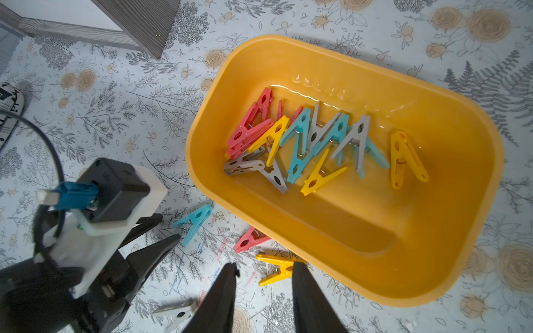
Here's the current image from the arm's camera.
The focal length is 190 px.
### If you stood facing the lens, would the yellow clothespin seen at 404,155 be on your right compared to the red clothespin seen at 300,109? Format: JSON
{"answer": "no"}

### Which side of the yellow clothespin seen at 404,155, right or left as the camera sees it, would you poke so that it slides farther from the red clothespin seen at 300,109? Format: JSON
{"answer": "left"}

